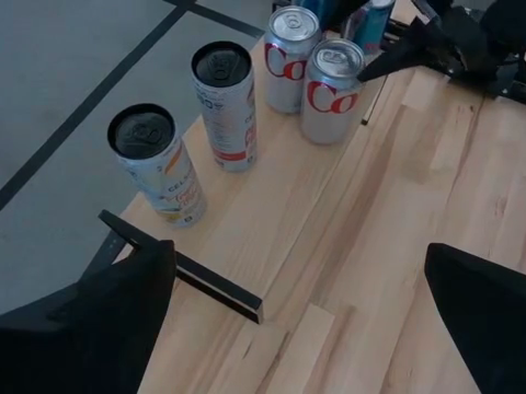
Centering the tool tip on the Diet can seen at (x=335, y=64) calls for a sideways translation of 0.049 m to the right.
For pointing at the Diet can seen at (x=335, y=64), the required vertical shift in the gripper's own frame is up.
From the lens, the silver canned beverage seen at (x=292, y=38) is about 0.376 m away.
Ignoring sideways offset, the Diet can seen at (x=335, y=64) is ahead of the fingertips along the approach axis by 0.301 m.
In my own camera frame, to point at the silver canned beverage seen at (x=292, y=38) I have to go up.
